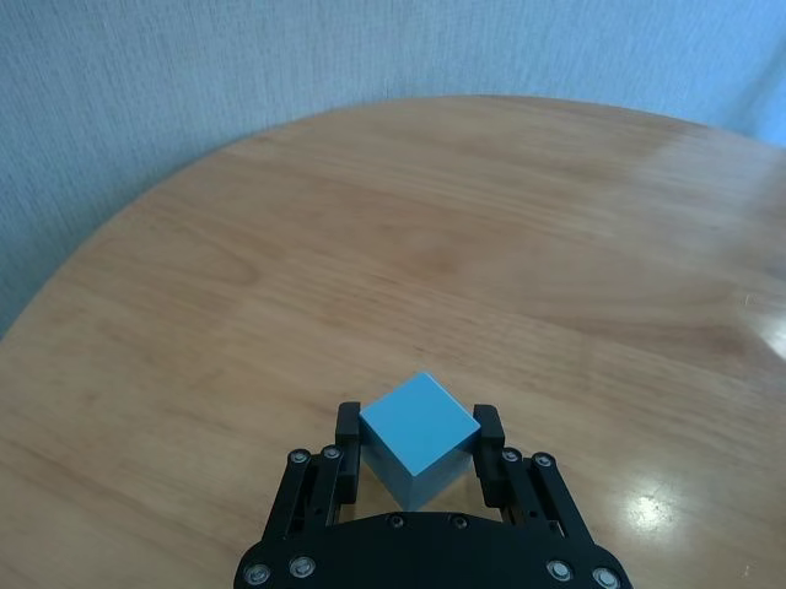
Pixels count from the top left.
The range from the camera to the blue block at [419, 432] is 16 centimetres.
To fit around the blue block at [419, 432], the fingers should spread 4 centimetres.
